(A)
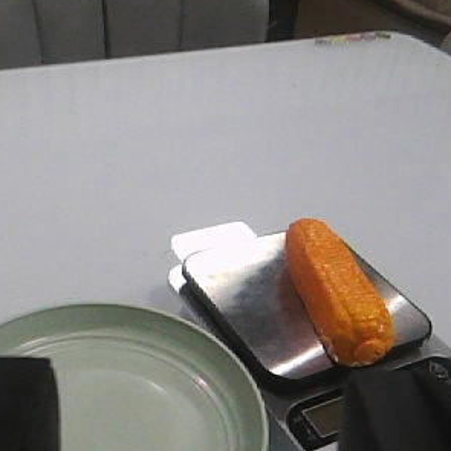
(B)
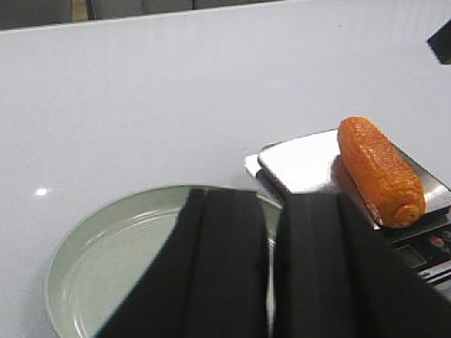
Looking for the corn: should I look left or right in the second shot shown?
right
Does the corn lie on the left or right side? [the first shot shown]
right
